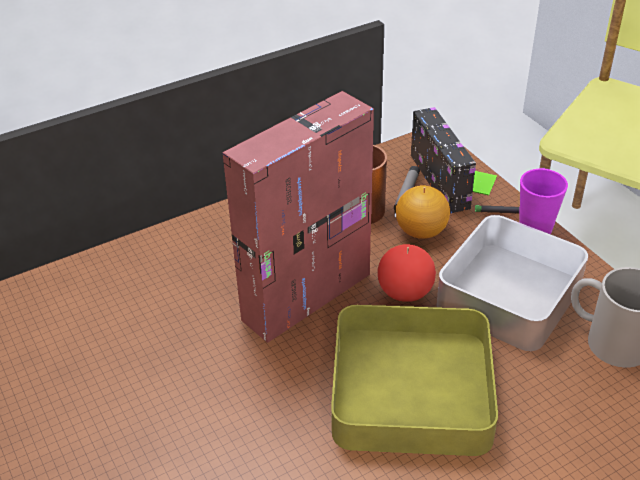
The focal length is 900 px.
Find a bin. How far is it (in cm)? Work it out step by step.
Pixel: (414, 381)
Opposite edges: (333, 377), (494, 383)
Size in the image = √((494 − 333)² + (383 − 377)²) = 161 px
Physical size ≈ 20.7 cm
Depth = focal length × physical size ÷ size in the image = 900 × 20.7 ÷ 161 = 115.7 cm
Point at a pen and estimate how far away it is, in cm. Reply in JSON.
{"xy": [497, 209], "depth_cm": 142.2}
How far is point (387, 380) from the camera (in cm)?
117.3
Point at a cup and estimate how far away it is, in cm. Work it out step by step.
Pixel: (539, 206)
Opposite edges: (528, 225), (548, 170)
Size in the image = √((548 − 528)² + (225 − 170)²) = 59 px
Physical size ≈ 9.0 cm
Depth = focal length × physical size ÷ size in the image = 900 × 9.0 ÷ 59 = 137.3 cm
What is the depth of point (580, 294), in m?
1.29
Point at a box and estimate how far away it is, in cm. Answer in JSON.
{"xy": [301, 212], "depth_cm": 113.9}
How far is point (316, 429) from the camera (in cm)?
112.1
